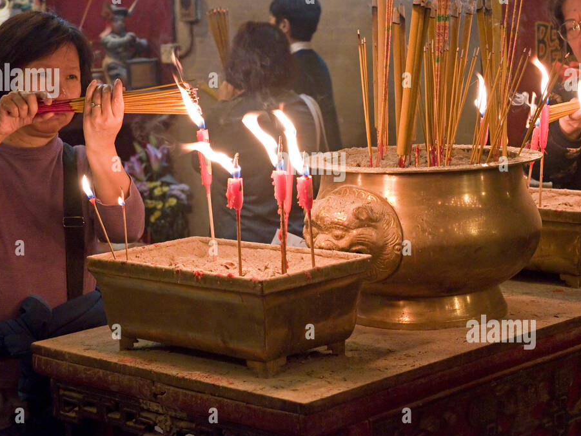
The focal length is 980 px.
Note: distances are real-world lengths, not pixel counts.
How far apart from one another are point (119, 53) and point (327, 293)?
4985 mm

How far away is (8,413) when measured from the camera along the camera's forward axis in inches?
81.2

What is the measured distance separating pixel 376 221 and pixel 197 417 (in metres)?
0.50

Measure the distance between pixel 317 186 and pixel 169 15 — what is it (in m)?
2.81

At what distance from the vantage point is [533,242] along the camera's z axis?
2.02 m

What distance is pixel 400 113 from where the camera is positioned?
204 centimetres

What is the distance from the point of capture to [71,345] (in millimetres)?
1914

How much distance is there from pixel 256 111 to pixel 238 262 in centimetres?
199

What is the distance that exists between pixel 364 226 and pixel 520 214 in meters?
0.34

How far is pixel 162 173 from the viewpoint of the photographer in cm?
647

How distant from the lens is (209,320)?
1.68 m

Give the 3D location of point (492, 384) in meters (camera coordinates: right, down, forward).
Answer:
(0.39, 0.32, 1.87)

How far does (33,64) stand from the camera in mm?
2159

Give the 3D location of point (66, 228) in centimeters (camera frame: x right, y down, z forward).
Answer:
(-49, 2, 215)

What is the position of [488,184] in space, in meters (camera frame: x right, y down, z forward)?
(0.39, -0.07, 1.94)

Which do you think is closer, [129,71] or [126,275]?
[126,275]

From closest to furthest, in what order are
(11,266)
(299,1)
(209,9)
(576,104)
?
(11,266) → (576,104) → (299,1) → (209,9)

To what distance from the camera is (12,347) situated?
6.58 feet

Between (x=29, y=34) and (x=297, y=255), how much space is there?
2.69ft

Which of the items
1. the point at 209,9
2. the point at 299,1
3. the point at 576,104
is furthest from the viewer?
the point at 209,9

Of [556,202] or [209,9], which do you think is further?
[209,9]

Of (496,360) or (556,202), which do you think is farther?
(556,202)

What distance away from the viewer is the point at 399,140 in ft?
6.67
